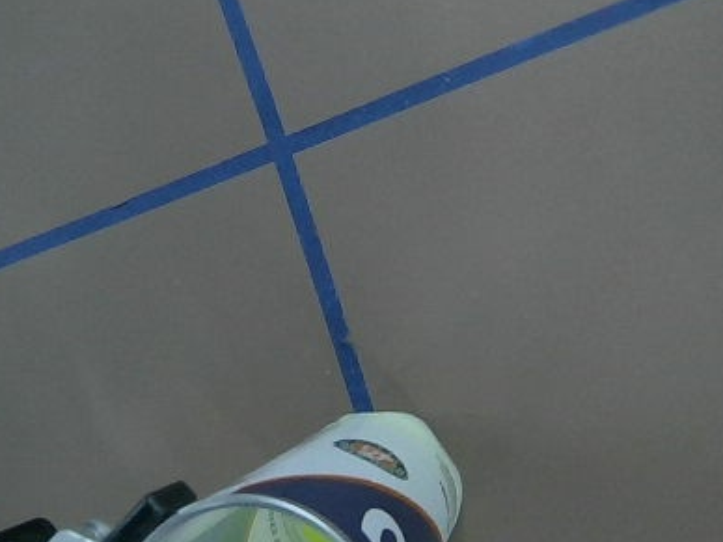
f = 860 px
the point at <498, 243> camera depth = 41 cm
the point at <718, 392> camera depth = 39 cm
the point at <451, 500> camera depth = 37 cm
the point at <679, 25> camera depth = 40 cm
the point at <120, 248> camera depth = 45 cm
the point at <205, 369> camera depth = 44 cm
